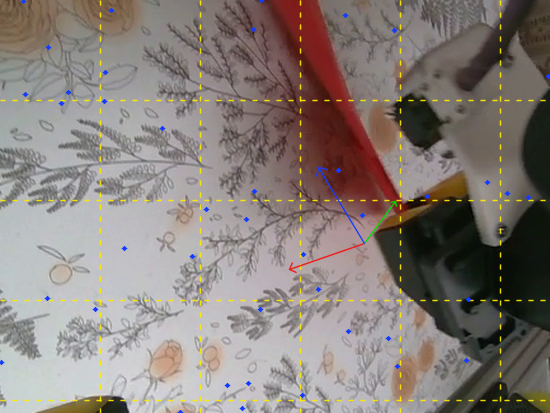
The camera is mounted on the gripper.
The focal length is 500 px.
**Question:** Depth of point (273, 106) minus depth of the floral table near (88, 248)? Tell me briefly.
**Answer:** 3.2 inches more distance.

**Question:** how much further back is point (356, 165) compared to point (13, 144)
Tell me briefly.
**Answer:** It's 6.3 inches deeper.

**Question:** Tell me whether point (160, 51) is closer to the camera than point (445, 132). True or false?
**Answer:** false

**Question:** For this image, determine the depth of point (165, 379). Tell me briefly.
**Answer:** It's about 9.2 inches away.

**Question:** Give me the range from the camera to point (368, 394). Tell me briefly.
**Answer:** I'd say 14.0 inches.

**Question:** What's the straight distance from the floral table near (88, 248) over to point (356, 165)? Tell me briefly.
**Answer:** ~7.9 inches

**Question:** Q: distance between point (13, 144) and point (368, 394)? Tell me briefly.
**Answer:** It's about 11.2 inches.

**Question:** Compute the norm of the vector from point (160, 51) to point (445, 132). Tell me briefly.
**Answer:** Around 5.4 inches.

